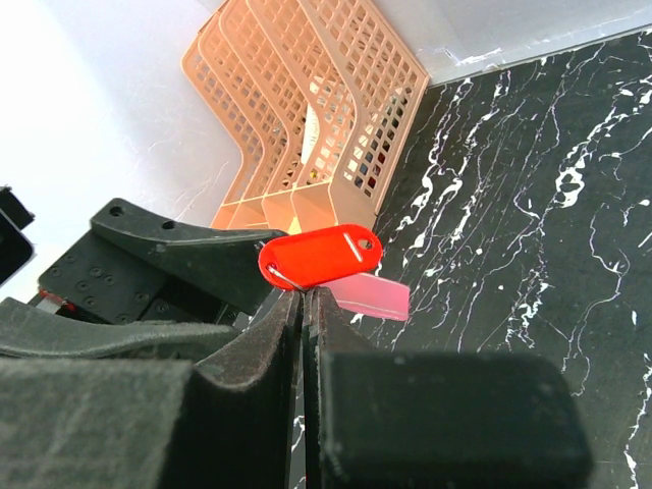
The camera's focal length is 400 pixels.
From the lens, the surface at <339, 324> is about 10.2 cm away.
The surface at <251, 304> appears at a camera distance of 21.4 cm.
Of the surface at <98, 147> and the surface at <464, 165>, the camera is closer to the surface at <464, 165>.
